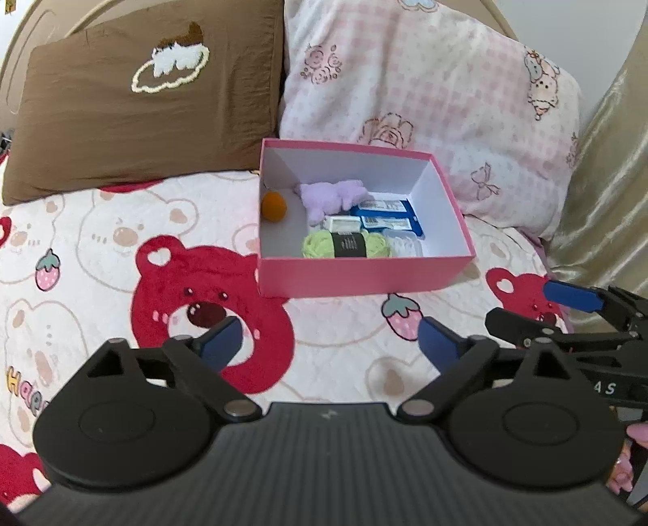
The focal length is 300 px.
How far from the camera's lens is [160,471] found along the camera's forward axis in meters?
0.036

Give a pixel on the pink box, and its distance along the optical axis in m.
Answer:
(364, 275), 0.372 m

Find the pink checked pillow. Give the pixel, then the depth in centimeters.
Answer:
(424, 81), 43.5 centimeters

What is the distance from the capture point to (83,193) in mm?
420

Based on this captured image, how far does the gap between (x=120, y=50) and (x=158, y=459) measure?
63.2 cm

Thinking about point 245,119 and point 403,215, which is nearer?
point 245,119

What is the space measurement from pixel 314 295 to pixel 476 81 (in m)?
0.454

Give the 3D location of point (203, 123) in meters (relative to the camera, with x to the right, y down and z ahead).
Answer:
(-0.202, -0.205, 0.433)

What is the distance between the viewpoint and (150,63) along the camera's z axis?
0.381m

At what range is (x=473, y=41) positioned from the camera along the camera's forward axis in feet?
1.259

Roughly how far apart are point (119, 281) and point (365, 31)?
1.738ft

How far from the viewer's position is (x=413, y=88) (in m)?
0.444

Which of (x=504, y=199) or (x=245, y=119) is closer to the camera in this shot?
(x=245, y=119)

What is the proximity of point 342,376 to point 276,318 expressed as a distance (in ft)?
0.377

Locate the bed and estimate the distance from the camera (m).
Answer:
(101,251), 0.378 m

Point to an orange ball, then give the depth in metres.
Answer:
(274,204), 0.455 metres

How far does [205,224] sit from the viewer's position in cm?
44.1

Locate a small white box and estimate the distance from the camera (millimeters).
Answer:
[342, 223], 402 millimeters

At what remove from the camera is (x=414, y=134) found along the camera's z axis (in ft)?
1.619

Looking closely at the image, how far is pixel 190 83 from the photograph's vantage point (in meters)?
0.401

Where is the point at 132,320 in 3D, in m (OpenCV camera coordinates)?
(-0.259, 0.095, 0.334)

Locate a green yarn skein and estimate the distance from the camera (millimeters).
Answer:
(346,245), 385 millimeters
